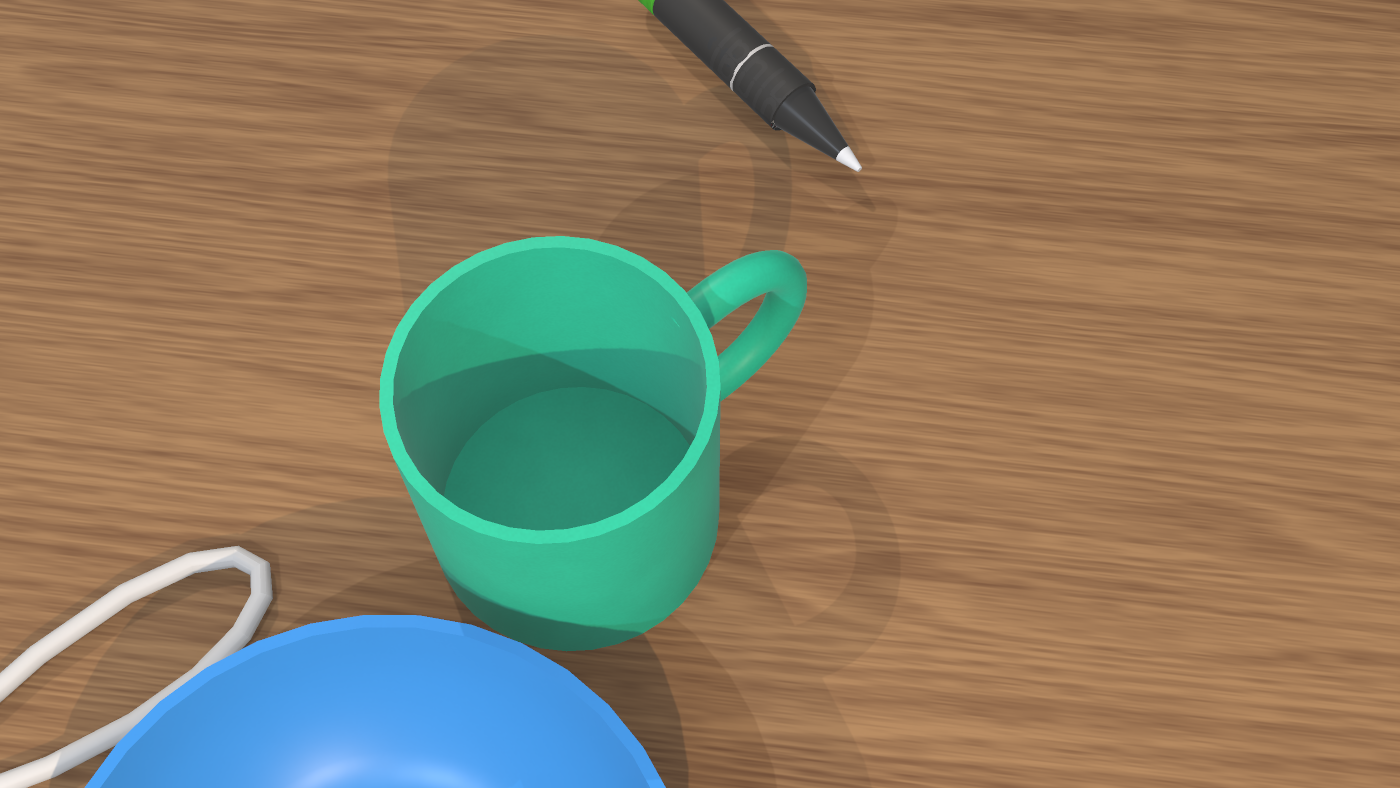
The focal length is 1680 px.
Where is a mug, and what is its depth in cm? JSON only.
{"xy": [574, 428], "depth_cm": 44.5}
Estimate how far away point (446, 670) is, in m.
0.394
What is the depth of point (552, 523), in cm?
43.4
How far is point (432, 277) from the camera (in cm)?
46.9
